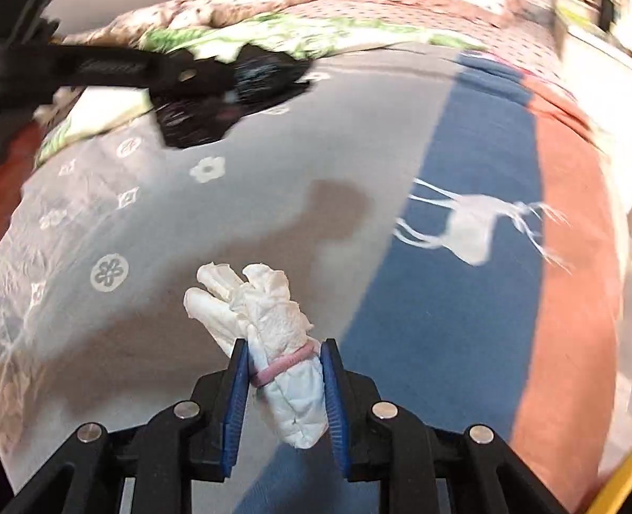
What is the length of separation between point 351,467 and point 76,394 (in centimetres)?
23.9

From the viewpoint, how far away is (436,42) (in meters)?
0.577

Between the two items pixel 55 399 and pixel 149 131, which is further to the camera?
pixel 149 131

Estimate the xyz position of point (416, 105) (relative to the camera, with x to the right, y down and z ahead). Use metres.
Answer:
(0.139, -0.203, 0.391)

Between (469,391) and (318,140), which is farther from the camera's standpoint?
(318,140)

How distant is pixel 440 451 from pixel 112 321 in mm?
258

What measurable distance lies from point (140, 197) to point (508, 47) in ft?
3.525

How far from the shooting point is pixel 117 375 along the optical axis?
198 mm

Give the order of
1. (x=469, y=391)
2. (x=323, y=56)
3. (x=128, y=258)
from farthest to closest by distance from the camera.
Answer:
(x=323, y=56), (x=128, y=258), (x=469, y=391)

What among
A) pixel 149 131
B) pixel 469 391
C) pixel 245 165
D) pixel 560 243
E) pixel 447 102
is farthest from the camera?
pixel 149 131

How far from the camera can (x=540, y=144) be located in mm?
310

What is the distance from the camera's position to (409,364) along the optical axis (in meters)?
0.190

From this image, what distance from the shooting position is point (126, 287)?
0.250 m

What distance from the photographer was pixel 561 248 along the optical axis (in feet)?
0.736

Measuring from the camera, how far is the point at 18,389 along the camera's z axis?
0.608 feet

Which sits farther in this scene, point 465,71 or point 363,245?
point 465,71

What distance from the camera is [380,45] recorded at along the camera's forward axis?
1.843 ft

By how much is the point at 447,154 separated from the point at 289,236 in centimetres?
19.2

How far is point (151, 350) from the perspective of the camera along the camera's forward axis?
0.212m

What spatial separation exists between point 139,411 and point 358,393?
6.84 inches

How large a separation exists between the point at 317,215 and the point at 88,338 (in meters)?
0.229

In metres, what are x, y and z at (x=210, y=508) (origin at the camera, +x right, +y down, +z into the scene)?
(-0.057, 0.145, 0.139)

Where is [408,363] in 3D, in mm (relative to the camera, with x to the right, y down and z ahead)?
(58, 65, 190)
